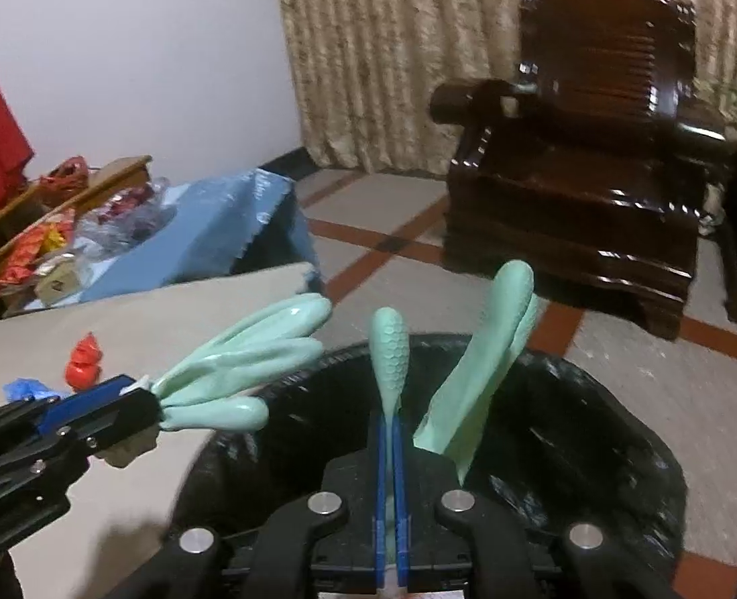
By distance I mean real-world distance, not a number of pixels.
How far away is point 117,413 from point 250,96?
2.515 meters

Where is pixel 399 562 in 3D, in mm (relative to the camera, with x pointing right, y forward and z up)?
(5, 68, -51)

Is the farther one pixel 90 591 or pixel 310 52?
pixel 310 52

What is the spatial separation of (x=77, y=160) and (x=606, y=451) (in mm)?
1846

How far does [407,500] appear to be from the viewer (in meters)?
0.083

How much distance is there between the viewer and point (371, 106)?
218.3cm

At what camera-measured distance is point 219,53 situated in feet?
6.418

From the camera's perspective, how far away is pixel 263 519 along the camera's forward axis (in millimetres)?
289

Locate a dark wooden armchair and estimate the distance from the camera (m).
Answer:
[588,159], 1.193 m

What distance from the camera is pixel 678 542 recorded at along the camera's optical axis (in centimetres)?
15.9

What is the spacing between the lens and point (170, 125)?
1.889 meters

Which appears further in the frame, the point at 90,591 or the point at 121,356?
the point at 121,356

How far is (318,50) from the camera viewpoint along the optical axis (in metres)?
2.165

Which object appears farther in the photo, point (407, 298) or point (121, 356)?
point (407, 298)

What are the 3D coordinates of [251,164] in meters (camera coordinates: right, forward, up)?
(-0.730, 2.391, 0.835)

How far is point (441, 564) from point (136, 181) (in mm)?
1780

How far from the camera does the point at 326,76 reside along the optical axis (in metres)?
2.247

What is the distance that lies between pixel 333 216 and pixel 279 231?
33.91 inches

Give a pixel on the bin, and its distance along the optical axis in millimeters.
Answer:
[621,414], 249 millimeters
